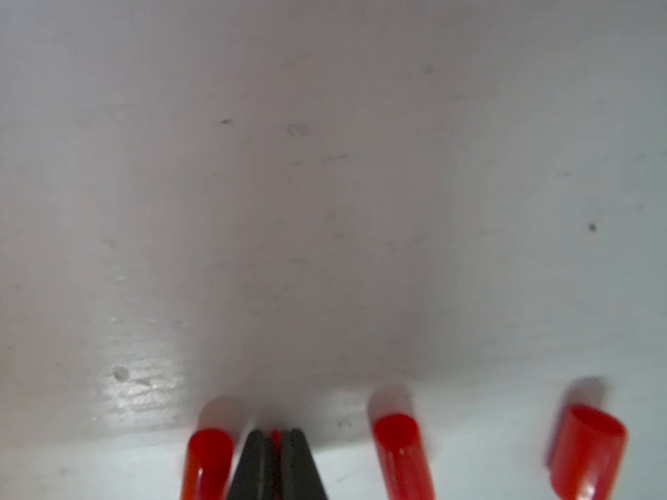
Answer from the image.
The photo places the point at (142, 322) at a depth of 83 mm.
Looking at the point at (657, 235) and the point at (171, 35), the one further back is the point at (657, 235).
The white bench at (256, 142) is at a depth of 77 mm.
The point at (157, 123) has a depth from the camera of 71 mm.
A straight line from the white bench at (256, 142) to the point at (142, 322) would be 48 mm long.
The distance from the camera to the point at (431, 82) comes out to 81 mm.
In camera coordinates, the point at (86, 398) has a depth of 85 mm.
